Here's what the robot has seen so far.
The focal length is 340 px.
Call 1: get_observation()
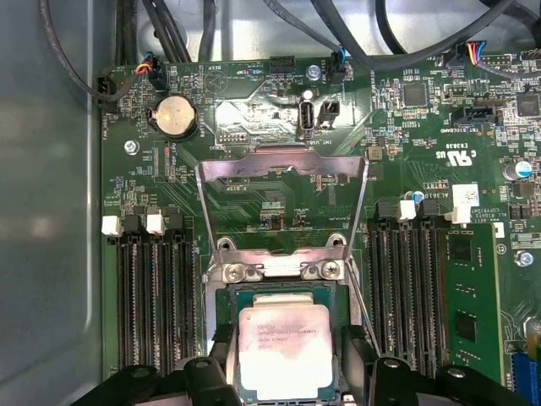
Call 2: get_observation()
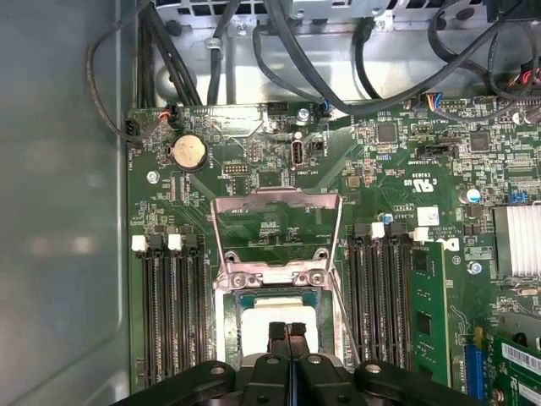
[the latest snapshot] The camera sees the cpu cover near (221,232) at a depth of 0.205 m.
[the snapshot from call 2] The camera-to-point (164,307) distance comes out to 0.201 m.
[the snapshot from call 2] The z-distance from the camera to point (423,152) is 0.199 m.
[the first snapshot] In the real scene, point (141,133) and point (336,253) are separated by 0.115 m, point to point.
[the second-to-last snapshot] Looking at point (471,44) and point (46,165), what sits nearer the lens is point (46,165).
